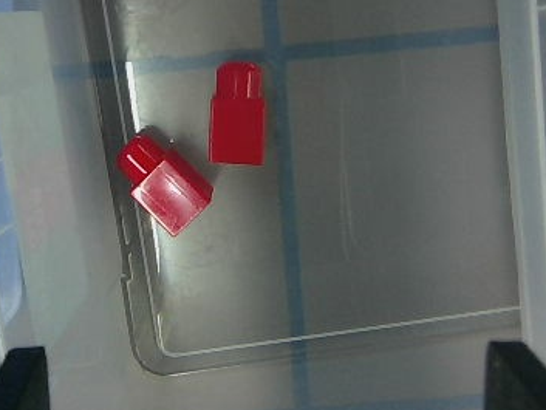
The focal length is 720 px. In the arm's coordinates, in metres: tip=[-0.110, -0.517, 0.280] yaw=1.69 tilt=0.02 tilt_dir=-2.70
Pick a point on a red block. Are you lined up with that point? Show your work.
Red block: pixel (235, 107)
Spot straight below the gripper: (235, 163)
Error right in the picture ≈ 0.001 m
Error up in the picture ≈ 0.031 m
Picture right, in the arm's axes = (cos(yaw), sin(yaw)) = (cos(1.69), sin(1.69)) = (-0.119, 0.993)
Picture up, in the arm's axes = (-sin(yaw), cos(yaw)) = (-0.993, -0.119)
Move = error right × picture right + error up × picture up = 0.001 × (-0.119, 0.993) + 0.031 × (-0.993, -0.119) = (-0.031, -0.003) m
New position = tip + move = (-0.110, -0.517) + (-0.031, -0.003) = (-0.141, -0.520) m
Distance to move = √((-0.031)² + (-0.003)²) = 0.031 m
Lined up (within 0.02 m)? 0.031 ≥ 0.02, so no
